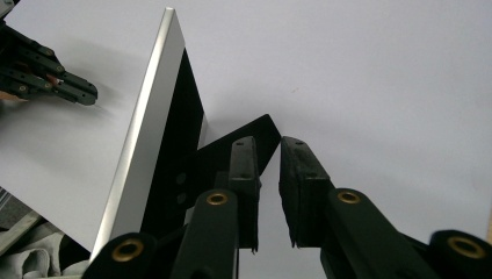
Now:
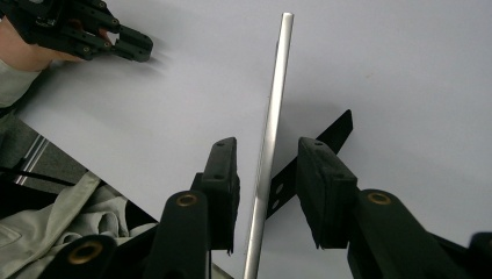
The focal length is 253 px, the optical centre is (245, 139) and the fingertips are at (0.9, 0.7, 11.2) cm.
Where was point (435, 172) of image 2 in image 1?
[359, 172]
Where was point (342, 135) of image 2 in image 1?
[271, 142]
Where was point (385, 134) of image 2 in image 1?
[311, 140]
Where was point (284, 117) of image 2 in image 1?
[216, 131]
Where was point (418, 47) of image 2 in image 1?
[334, 64]
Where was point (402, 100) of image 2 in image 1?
[324, 109]
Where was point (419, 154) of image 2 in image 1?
[343, 156]
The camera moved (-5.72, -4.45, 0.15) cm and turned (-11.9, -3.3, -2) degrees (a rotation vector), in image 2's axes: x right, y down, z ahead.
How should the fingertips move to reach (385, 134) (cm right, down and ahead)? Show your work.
In image 1: (311, 140)
Lens distortion: small
Without the rotation = (311, 140) rotated by (11.9, 3.3, 2) degrees = (329, 89)
Parallax in x = 329 − 385 = -56 px
Pixels from centre = 329 − 245 = 84 px
Depth = (focal length × move right − pixels from centre × move ahead) ÷ parallax = (253 × (-5.72) − 84 × 0.15) ÷ (-56) = (-1447.16 − 12.6) ÷ (-56) = -1459.76 ÷ (-56) = 26.1 cm
Right of the camera ≈ 14.6 cm
Down from the camera ≈ -0.5 cm
From the fingertips = (right, down, depth) − fingertips = (14.6, -0.5, 26.1) − (0.9, 0.7, 11.2) = (13.7, -1.2, 14.9) cm
If I closed now, would that point be between the fingertips? no
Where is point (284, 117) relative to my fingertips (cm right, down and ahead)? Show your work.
In image 1: (216, 131)
Lens distortion: small
Without the rotation = (216, 131) rotated by (11.9, 3.3, 2) degrees = (231, 77)
Parallax in x = 231 − 284 = -53 px
Pixels from centre = 231 − 245 = -14 px
Depth = (focal length × move right − pixels from centre × move ahead) ÷ parallax = (253 × (-5.72) − (-14) × 0.15) ÷ (-53) = (-1447.16 − (-2.1)) ÷ (-53) = -1445.06 ÷ (-53) = 27.3 cm
Right of the camera = (x − centre x) × depth ÷ focal length = (284 − 245) × 27.3 ÷ 253 = 4.2 cm
Down from the camera = (y − centre y) × depth ÷ focal length = (117 − 139) × 27.3 ÷ 253 = -2.4 cm
From the fingertips = (right, down, depth) − fingertips = (4.2, -2.4, 27.3) − (0.9, 0.7, 11.2) = (3.3, -3.1, 16.1) cm
If I closed now, would that point be between the fingertips? no
